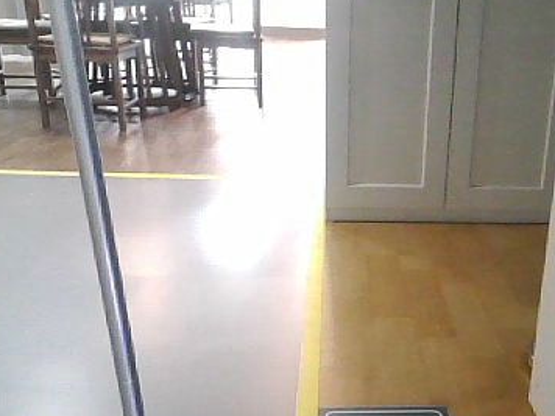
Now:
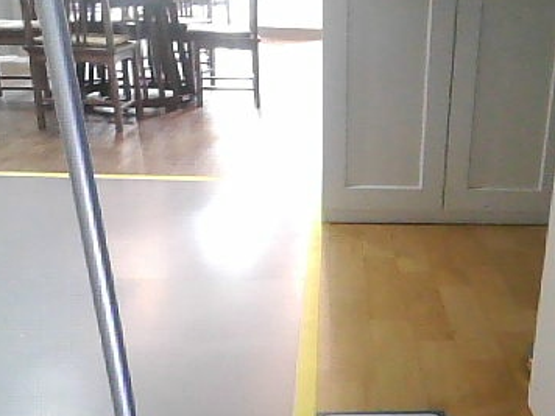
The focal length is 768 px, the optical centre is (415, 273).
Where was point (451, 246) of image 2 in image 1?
[452, 245]
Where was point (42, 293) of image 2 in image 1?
[47, 291]
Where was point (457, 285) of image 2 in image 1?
[459, 284]
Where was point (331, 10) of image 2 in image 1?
[333, 10]
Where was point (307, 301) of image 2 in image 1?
[310, 299]
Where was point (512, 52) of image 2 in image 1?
[513, 51]
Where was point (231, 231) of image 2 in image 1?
[234, 229]
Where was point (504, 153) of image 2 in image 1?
[505, 152]
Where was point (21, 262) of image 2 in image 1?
[25, 260]
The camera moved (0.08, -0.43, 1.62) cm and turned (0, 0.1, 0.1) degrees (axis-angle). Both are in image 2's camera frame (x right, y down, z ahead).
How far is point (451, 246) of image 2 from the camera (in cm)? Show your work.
Same point in image 1: (452, 245)
Lens distortion: small
Corrected for the turn = (452, 245) rotated by (0, -0.1, -0.1) degrees = (451, 245)
Shift in y = 245 − 246 = -1 px, too small to triangulate
Estimated depth ≈ 293.7 cm
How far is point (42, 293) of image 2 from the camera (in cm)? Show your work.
Same point in image 1: (47, 291)
Lens distortion: small
Corrected for the turn = (47, 291) rotated by (0, -0.1, -0.1) degrees = (45, 292)
Shift in x = 45 − 42 = 3 px, too small to triangulate
Estimated depth ≈ 245.4 cm
